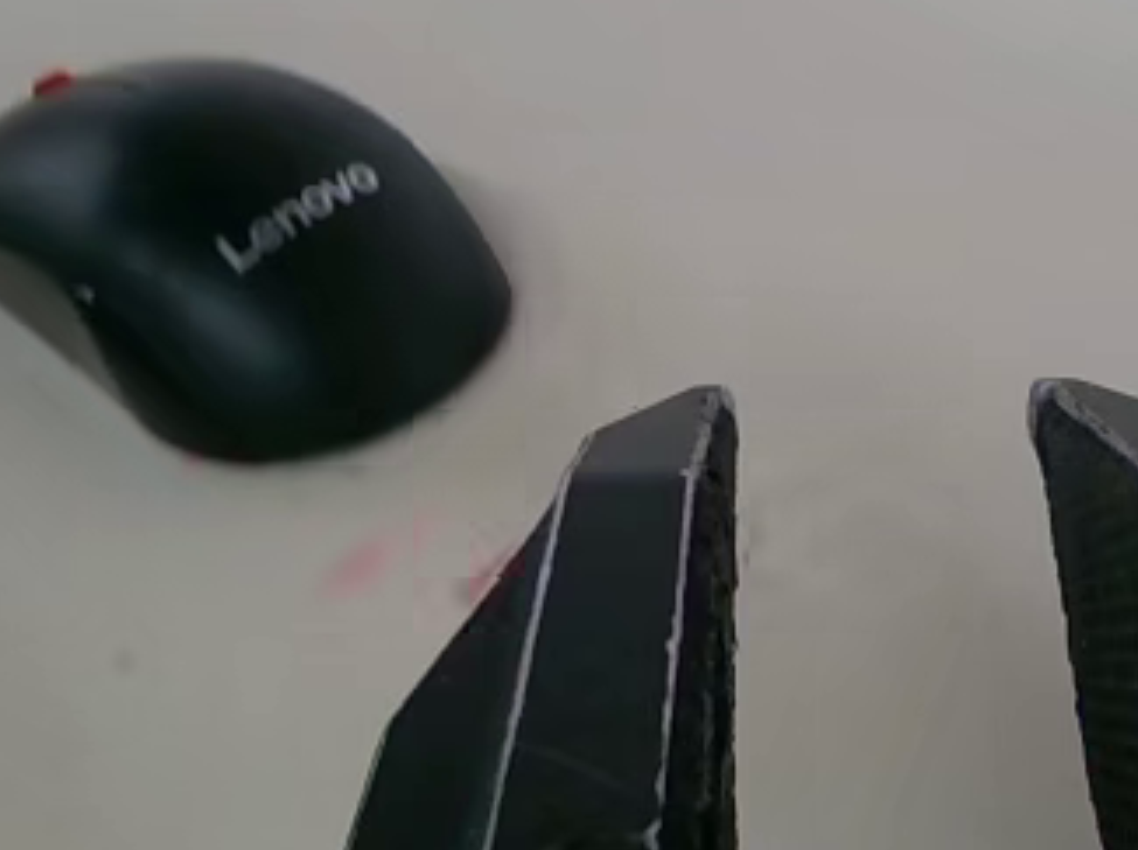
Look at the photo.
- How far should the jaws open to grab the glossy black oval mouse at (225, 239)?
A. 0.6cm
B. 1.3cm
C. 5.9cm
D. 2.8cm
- C.
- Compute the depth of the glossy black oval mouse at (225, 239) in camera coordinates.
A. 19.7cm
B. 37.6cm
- A.
